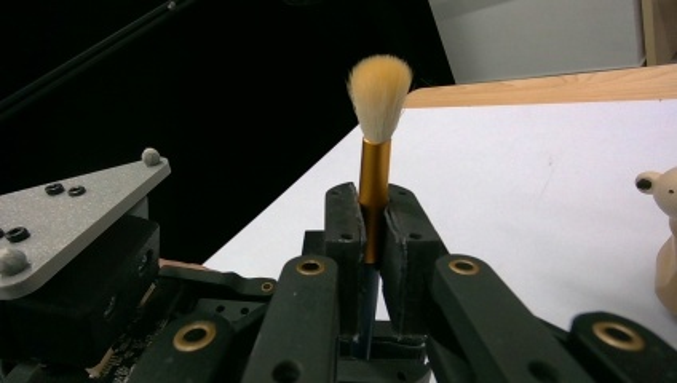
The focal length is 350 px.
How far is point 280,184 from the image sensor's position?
1.26 metres

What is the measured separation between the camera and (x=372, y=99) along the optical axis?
0.279 ft

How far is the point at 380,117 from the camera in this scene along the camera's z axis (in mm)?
87

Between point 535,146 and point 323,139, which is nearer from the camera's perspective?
point 535,146

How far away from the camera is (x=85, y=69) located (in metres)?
0.92

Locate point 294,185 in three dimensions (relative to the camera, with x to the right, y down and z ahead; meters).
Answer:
(-0.070, -0.009, 0.565)

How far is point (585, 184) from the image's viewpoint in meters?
0.28

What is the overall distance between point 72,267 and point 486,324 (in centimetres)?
11.2

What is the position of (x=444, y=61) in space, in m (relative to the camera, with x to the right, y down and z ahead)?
(0.441, -0.536, 1.428)

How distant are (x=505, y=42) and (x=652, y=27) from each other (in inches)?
17.87

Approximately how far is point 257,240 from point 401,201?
0.41 metres

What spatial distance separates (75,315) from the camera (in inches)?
3.64

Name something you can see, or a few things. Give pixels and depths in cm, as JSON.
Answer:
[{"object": "gold ferrule", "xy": [372, 171], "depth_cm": 9.4}, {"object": "pale bristles", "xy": [380, 88], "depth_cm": 8.4}]

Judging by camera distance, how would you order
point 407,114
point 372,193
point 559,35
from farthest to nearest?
1. point 559,35
2. point 407,114
3. point 372,193

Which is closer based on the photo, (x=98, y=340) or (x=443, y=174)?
(x=98, y=340)

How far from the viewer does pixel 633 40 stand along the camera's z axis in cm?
115.5

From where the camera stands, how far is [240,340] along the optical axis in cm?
6.1

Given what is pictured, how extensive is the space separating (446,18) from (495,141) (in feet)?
4.47
